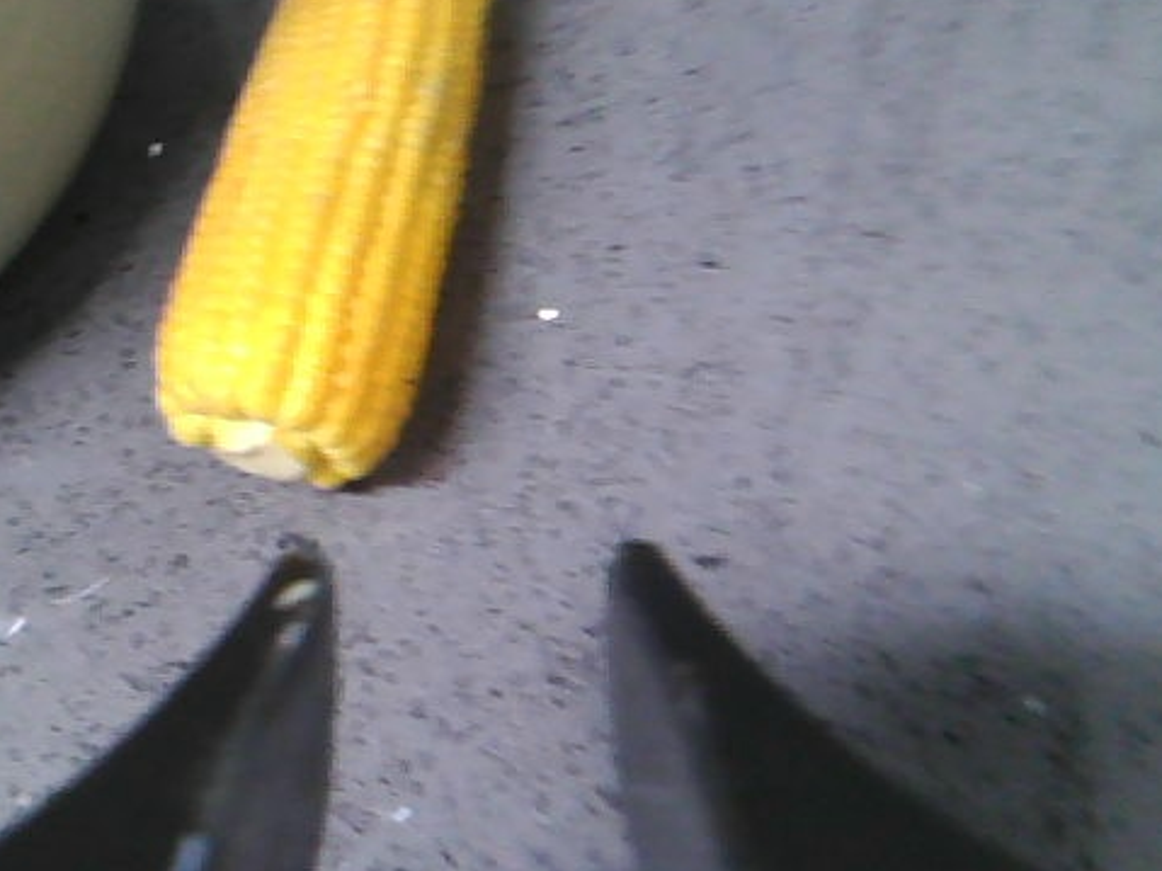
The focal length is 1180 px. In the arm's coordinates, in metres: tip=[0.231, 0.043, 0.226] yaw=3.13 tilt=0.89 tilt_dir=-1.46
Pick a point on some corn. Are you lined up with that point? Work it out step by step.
Corn: at (294, 333)
Going straight down, the gripper lands at: (573, 789)
Offset right in the picture ≈ -0.040 m
Offset up in the picture ≈ 0.073 m
Picture right, in the arm's axes = (cos(yaw), sin(yaw)) = (cos(3.13), sin(3.13)) = (-1.000, 0.012)
Picture up, in the arm's axes = (-sin(yaw), cos(yaw)) = (-0.012, -1.000)
Move = offset right × picture right + offset up × picture up = -0.040 × (-1.000, 0.012) + 0.073 × (-0.012, -1.000) = (0.039, -0.073) m
Target = tip + move = (0.231, 0.043) + (0.039, -0.073) = (0.270, -0.030) m
Length of the move = √(0.039² + (-0.073)²) = 0.083 m
Lined up (within 0.02 m)? 0.083 ≥ 0.02, so no
